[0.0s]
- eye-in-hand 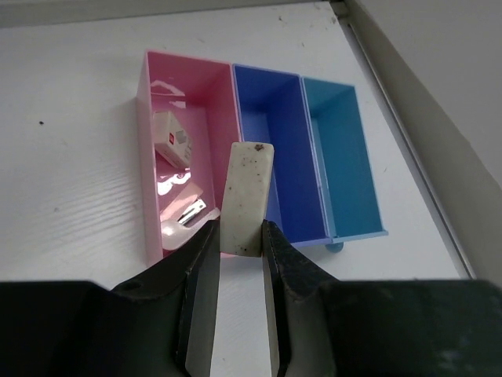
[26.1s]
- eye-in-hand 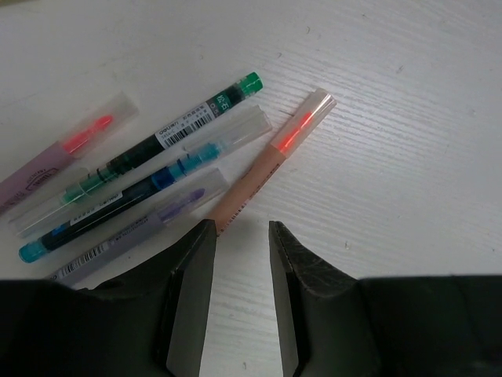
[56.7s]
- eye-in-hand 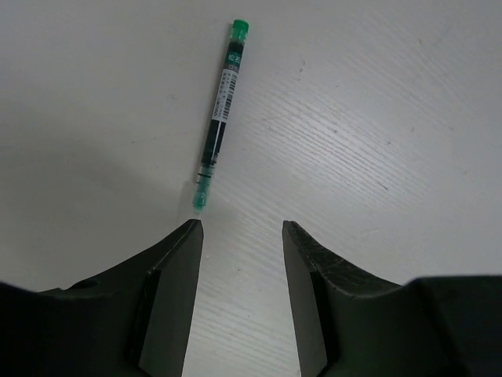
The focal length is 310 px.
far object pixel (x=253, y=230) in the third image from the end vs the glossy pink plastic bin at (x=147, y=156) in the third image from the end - the glossy pink plastic bin at (x=147, y=156) in the third image from the end
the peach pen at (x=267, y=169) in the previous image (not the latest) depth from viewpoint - 0.158 meters
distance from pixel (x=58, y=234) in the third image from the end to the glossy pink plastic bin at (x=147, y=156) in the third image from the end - 0.095 meters
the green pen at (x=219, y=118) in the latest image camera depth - 0.182 meters
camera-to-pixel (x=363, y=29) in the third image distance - 0.195 meters
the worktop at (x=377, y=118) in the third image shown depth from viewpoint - 0.205 meters
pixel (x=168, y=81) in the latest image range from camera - 0.180 meters
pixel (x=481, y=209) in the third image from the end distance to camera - 0.468 meters
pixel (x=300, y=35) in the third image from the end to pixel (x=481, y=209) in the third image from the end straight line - 0.380 meters
